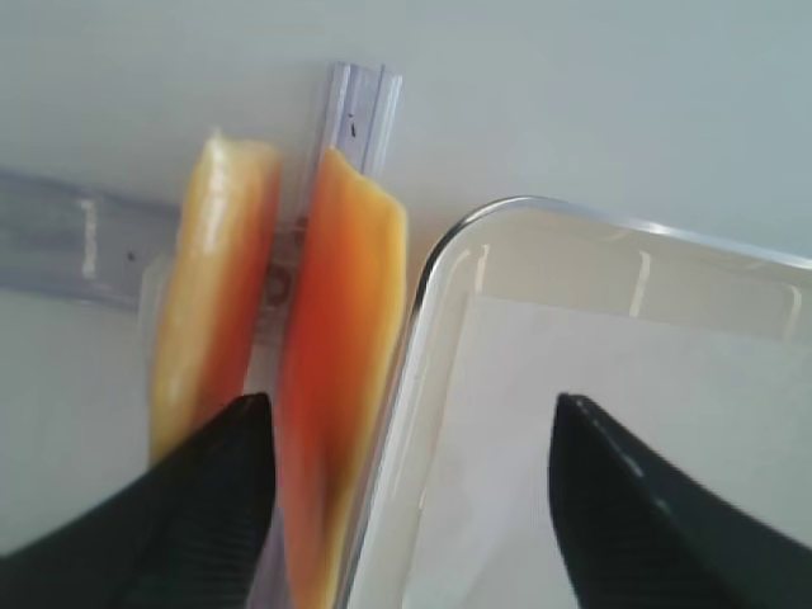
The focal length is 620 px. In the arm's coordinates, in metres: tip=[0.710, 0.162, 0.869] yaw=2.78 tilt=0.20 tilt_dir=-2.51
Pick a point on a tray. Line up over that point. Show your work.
Tray: pixel (438, 279)
Spot straight below the gripper: (380, 312)
Error right in the picture ≈ 0.018 m
Error up in the picture ≈ 0.012 m
Picture right, in the arm's axes = (cos(yaw), sin(yaw)) = (cos(2.78), sin(2.78)) = (-0.935, 0.354)
Picture up, in the arm's axes = (-sin(yaw), cos(yaw)) = (-0.354, -0.935)
Move = error right * picture right + error up * picture up = 0.018 * (-0.935, 0.354) + 0.012 * (-0.354, -0.935) = (-0.021, -0.005) m
New position = tip + move = (0.710, 0.162) + (-0.021, -0.005) = (0.689, 0.157) m
Distance to move = sqrt((-0.021)^2 + (-0.005)^2) = 0.022 m
Already lined up (within 0.02 m)? 0.022 >= 0.02, so no
